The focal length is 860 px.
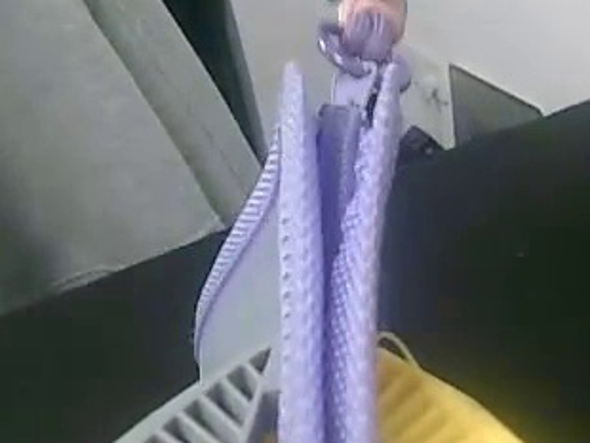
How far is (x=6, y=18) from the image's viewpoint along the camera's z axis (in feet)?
1.760

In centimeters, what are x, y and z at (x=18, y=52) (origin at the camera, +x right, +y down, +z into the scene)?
(-16.4, -10.1, 54.4)

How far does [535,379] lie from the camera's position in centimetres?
39.8

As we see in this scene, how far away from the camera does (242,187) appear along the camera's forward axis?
24.59 inches

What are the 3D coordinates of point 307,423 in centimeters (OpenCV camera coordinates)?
(0.1, 2.3, 9.9)

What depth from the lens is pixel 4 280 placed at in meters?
0.576

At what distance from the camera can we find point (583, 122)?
0.523 metres

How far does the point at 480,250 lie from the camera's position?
47.9cm

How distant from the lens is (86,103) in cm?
56.1

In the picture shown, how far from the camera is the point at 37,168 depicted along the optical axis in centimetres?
57.1

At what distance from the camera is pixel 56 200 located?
576 mm

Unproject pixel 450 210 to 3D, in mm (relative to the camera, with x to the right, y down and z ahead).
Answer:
(91, -7, 497)
